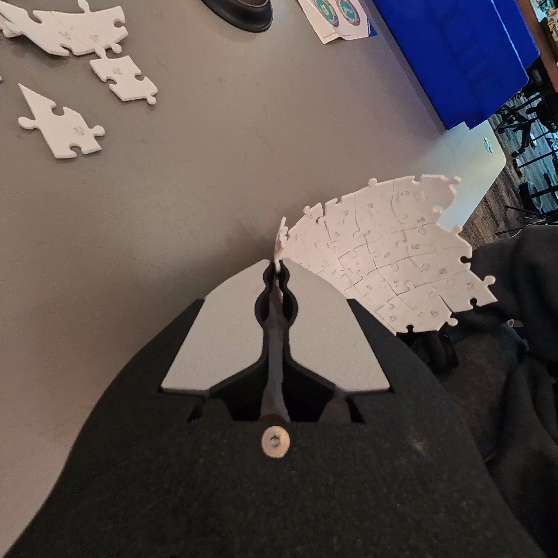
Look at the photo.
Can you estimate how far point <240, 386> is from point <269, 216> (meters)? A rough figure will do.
0.15 m
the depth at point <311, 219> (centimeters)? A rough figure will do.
17 cm
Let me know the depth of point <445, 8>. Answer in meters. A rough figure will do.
0.32 m
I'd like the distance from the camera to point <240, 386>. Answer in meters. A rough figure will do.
0.07 m
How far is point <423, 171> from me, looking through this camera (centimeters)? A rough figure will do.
34 cm
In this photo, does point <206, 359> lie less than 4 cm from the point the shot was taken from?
Nope
